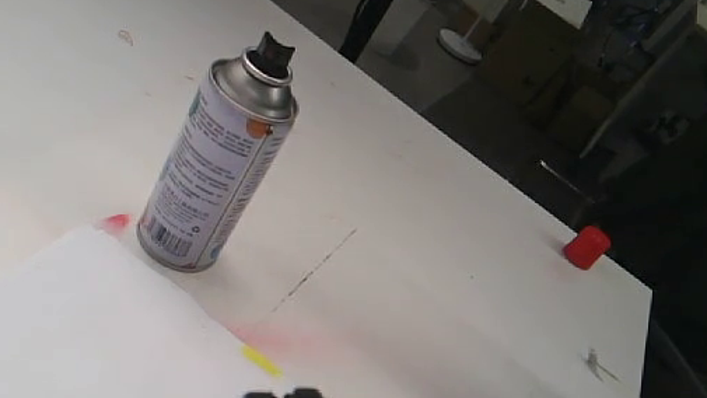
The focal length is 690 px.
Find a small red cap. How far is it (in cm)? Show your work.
Pixel: (585, 247)
Opposite edges: (571, 263), (602, 231)
Size in pixels = √((602 - 571)² + (263 - 231)²) = 45 px
True size ≈ 4.6 cm
Distance = focal length × true size / size in pixels = 690 × 4.6 / 45 = 70.5 cm
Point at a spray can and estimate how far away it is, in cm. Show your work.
Pixel: (216, 164)
Opposite edges: (180, 131), (264, 173)
Size in pixels = √((264 - 180)² + (173 - 131)²) = 94 px
True size ≈ 5.6 cm
Distance = focal length × true size / size in pixels = 690 × 5.6 / 94 = 41.1 cm
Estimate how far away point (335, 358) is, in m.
0.479
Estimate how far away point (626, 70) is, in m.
3.605
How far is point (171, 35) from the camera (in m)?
0.688
